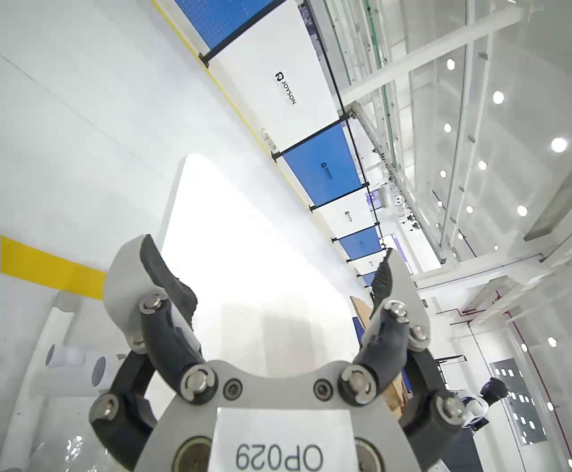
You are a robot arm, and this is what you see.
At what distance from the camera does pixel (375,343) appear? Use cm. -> 7.3 centimetres
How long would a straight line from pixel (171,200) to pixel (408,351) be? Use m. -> 0.266 metres
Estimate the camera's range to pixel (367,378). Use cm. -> 6.0 centimetres
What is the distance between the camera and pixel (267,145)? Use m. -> 2.976 metres
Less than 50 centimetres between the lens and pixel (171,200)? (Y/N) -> Y
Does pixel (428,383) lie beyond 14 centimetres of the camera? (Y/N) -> N
